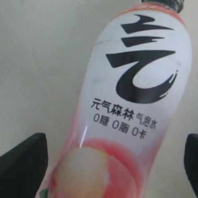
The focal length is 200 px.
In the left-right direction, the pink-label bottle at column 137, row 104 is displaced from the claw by 0.4 inches right.
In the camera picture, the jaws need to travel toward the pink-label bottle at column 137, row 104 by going up.
